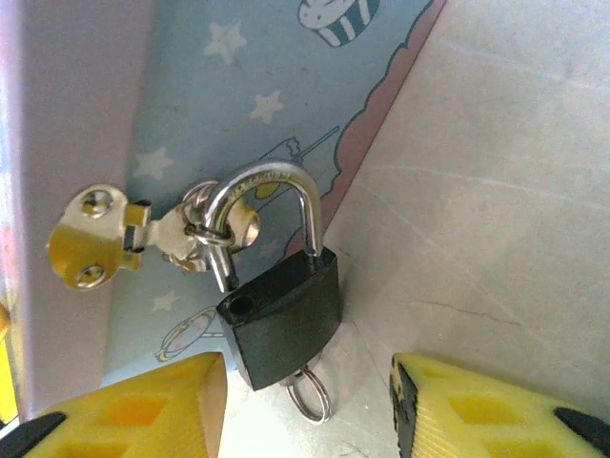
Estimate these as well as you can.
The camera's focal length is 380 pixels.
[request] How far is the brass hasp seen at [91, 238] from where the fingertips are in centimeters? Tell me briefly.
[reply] Around 5.8 cm to the brass hasp seen at [91, 238].
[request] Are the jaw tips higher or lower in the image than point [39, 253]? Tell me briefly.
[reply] In the image, the jaw tips appear lower than point [39, 253].
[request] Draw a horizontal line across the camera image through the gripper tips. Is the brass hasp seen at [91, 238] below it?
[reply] No.
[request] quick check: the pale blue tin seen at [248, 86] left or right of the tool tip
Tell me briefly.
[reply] That's left.
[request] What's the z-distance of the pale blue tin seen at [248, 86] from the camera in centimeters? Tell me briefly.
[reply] Roughly 6.7 cm from the viewpoint.
